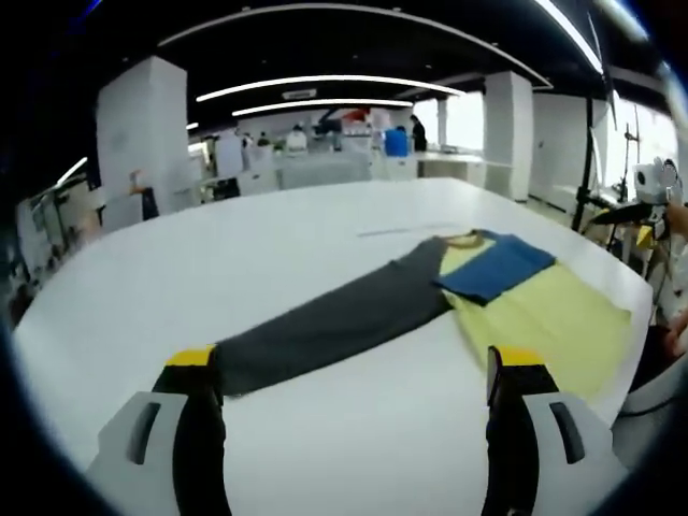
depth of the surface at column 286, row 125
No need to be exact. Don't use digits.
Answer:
nineteen feet
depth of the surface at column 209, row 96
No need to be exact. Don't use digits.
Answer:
eleven feet
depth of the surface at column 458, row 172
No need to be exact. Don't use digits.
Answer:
nine feet
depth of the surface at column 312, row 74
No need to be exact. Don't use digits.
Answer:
thirteen feet
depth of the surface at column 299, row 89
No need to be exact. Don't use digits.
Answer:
seventeen feet
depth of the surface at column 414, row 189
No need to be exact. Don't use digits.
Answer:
three feet
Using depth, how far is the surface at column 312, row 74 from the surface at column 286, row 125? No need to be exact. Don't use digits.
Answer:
seven feet
